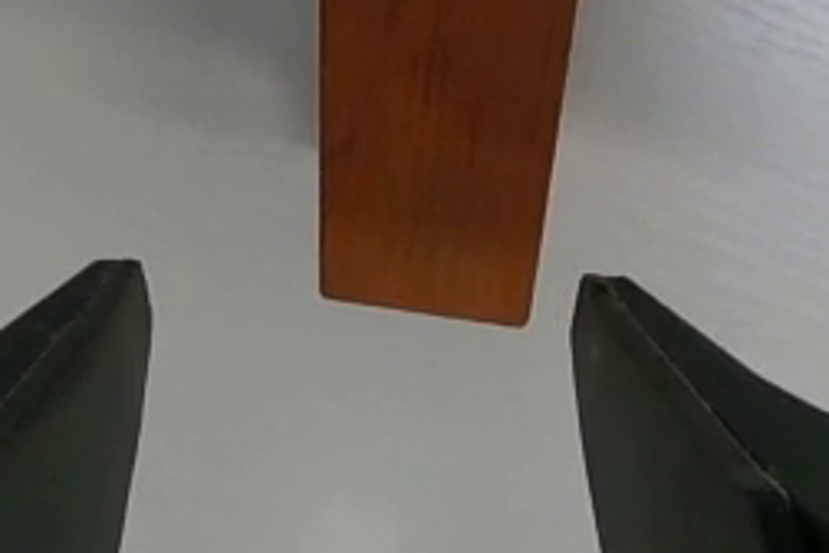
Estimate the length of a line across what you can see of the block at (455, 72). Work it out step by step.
Physical size: about 2.8 cm
Edges: (324, 55), (565, 88)
Size in the image = sqrt((565 - 324)^2 + (88 - 55)^2) = 243 px
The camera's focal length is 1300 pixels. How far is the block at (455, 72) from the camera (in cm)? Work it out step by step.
Distance = focal length * physical size / size in the image = 1300 * 2.8 / 243 = 15.0 cm
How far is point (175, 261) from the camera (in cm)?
22.4
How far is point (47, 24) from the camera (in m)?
0.196
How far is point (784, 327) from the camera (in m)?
0.209
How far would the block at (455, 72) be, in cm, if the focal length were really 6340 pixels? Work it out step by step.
Distance = focal length * physical size / size in the image = 6340 * 2.8 / 243 = 73.1 cm
